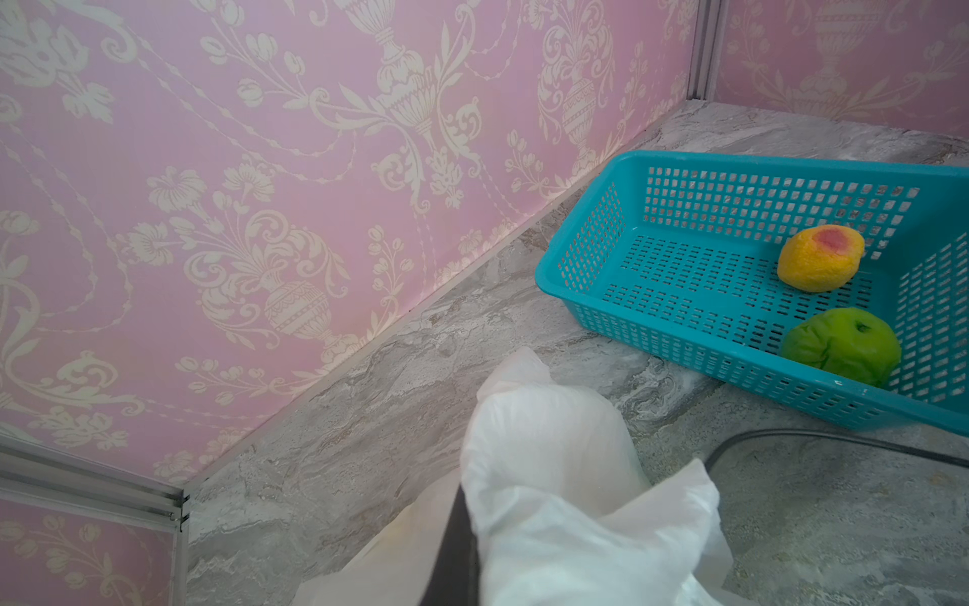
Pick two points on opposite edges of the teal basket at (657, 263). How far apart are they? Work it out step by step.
Real size ≈ 26.8 cm
Opposite edges: (750, 391), (762, 157)
Size in the image = √((762 − 750)² + (391 − 157)²) = 234 px
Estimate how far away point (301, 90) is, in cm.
38.3
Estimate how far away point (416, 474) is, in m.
0.410
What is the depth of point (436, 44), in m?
0.437
